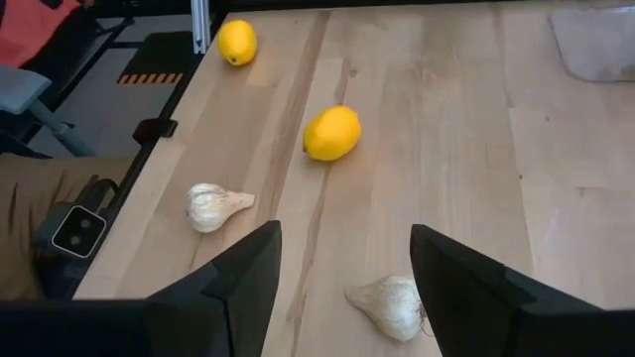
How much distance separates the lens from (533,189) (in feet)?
0.986

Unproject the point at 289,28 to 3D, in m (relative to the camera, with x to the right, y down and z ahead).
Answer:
(-0.050, -0.238, 0.506)

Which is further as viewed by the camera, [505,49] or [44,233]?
[505,49]

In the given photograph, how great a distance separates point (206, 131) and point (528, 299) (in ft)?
1.326

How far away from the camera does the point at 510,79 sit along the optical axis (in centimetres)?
37.8

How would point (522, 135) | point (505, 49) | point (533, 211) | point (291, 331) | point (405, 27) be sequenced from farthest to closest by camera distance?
point (405, 27) → point (505, 49) → point (522, 135) → point (533, 211) → point (291, 331)

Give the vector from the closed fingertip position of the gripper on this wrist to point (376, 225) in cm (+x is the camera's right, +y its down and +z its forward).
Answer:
(4.2, 2.5, 19.6)

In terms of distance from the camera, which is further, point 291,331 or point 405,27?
point 405,27

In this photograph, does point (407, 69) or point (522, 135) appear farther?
point (407, 69)

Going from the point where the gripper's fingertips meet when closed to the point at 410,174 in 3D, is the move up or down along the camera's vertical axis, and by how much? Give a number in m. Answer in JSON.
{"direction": "up", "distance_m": 0.024}

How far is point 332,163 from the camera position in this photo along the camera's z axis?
35.2 centimetres

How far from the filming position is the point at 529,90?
36.5cm

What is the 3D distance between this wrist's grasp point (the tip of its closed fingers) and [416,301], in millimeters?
150

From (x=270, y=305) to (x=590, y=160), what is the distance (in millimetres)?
354

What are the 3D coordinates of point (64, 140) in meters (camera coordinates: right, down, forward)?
(-0.672, -0.103, 0.841)

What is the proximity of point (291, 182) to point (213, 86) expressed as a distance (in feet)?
0.694

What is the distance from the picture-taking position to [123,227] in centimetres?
35.1

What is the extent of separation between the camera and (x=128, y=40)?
2.176 m

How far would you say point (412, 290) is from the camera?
231 mm

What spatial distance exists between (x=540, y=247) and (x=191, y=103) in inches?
17.10

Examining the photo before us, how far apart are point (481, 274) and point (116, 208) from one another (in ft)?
1.310

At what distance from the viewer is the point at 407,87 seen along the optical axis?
0.397m

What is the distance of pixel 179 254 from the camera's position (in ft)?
1.057

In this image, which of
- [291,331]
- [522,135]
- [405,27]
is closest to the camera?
[291,331]

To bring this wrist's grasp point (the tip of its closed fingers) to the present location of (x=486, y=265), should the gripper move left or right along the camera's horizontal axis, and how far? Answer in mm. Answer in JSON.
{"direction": "right", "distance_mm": 28}

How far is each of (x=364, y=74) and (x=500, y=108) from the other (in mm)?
166

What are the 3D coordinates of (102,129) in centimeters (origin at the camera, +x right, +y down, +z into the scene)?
(-116.0, -26.7, 170.4)
